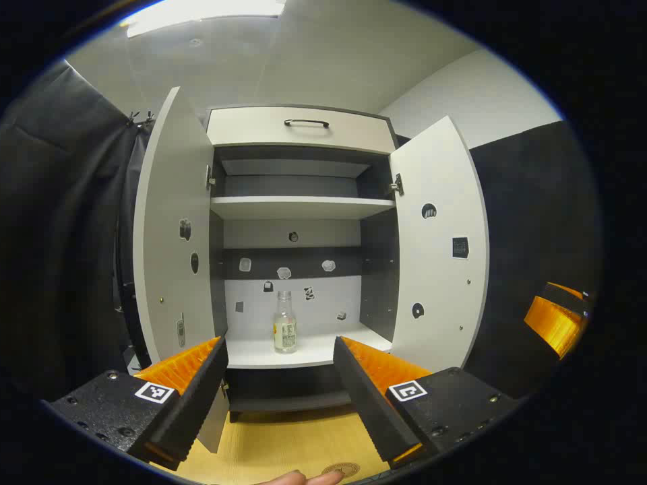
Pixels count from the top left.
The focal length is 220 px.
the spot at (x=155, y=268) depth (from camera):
18 centimetres
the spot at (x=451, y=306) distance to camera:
34 centimetres
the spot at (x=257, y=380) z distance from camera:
57 centimetres
